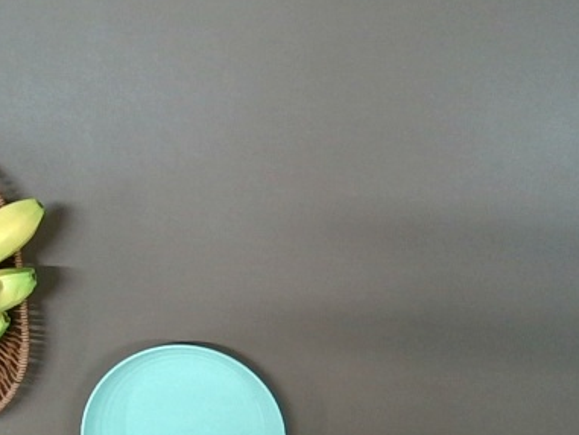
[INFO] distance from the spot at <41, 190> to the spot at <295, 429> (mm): 337
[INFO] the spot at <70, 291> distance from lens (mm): 546
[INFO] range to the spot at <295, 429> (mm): 574
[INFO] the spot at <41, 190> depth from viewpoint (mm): 535
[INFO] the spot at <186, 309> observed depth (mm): 555
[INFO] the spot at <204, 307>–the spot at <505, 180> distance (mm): 302
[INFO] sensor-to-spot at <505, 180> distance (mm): 560
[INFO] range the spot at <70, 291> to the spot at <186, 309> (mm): 113
